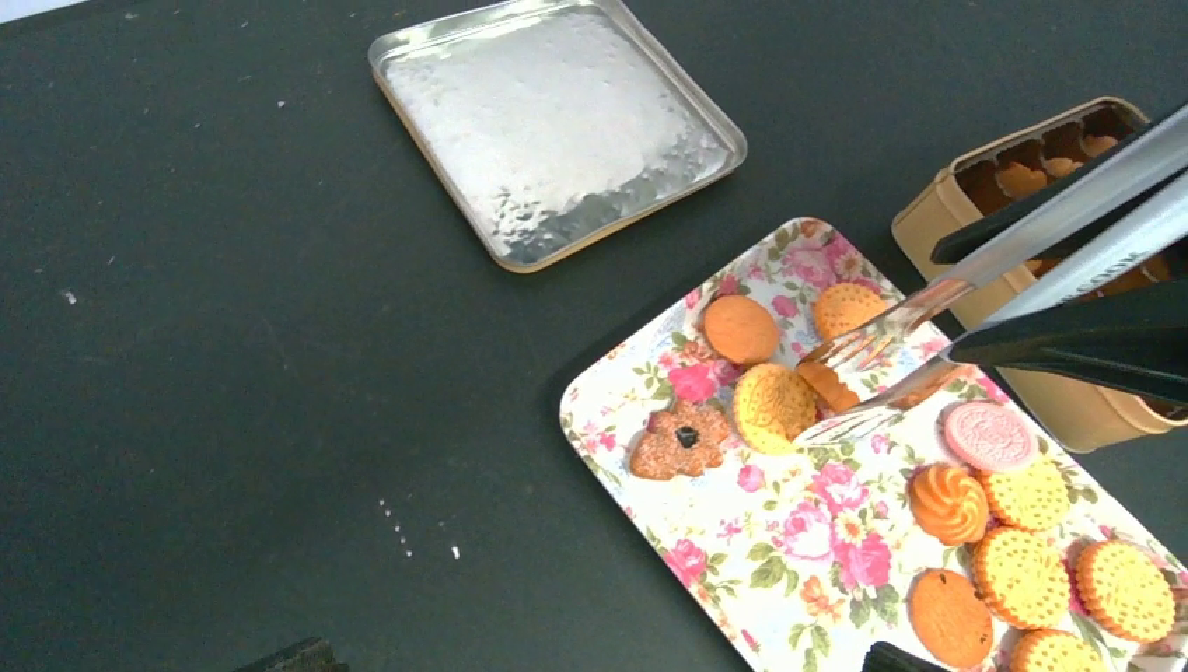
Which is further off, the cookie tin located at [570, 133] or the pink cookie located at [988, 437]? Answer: the cookie tin
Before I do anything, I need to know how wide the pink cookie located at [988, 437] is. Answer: roughly 0.046m
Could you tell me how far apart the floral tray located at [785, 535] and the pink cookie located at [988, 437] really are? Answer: roughly 0.129m
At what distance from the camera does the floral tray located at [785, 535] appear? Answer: roughly 0.301m
